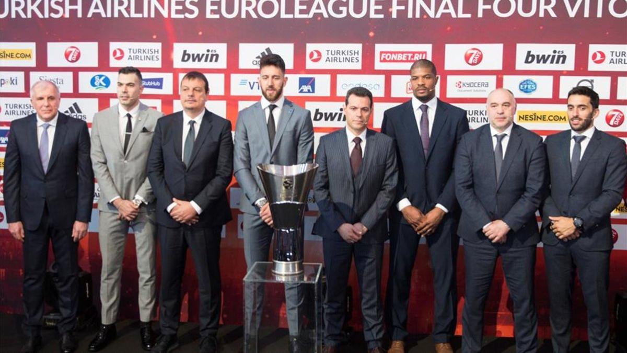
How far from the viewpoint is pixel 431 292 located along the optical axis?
14.8 feet

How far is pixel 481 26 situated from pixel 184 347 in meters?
3.15

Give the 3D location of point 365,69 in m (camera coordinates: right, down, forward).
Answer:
(0.40, -0.81, 4.42)

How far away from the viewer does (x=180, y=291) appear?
3893 mm

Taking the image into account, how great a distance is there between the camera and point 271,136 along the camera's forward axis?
383 centimetres

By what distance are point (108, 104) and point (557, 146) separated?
3.35 meters

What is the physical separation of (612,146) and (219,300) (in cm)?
267

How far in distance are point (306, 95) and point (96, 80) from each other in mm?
1702

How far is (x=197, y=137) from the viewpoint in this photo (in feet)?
12.4

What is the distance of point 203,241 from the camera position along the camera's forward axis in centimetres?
381

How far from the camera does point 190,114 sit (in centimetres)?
385

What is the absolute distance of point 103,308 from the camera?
401 cm

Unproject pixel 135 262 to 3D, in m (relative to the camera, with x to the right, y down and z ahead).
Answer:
(-1.45, 0.70, 4.71)

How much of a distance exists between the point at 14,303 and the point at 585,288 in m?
4.37

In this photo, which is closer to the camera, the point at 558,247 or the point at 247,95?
the point at 558,247

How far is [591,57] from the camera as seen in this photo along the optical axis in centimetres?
426

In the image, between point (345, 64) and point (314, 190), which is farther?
point (345, 64)

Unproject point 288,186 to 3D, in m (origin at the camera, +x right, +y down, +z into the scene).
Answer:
(-0.12, 0.05, 2.79)

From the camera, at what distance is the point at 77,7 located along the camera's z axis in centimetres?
464

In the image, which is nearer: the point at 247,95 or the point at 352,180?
the point at 352,180

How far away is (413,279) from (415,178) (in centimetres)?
110
